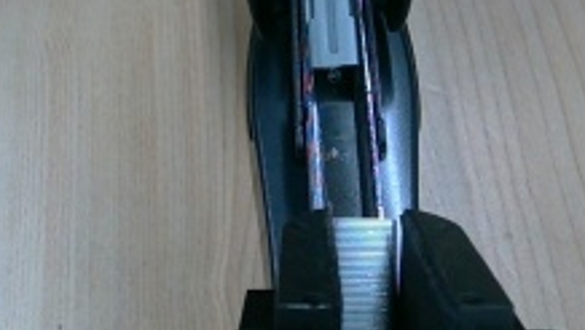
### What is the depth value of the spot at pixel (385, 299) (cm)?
Close to 10.1 cm.

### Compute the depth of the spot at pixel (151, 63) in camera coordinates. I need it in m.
It's about 0.205 m away.

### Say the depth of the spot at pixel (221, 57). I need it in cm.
Looks like 20.4 cm.

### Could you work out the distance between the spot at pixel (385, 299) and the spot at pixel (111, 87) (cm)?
Just about 13.6 cm.

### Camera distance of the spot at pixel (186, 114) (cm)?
19.6 cm, roughly.

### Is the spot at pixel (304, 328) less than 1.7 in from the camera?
Nope

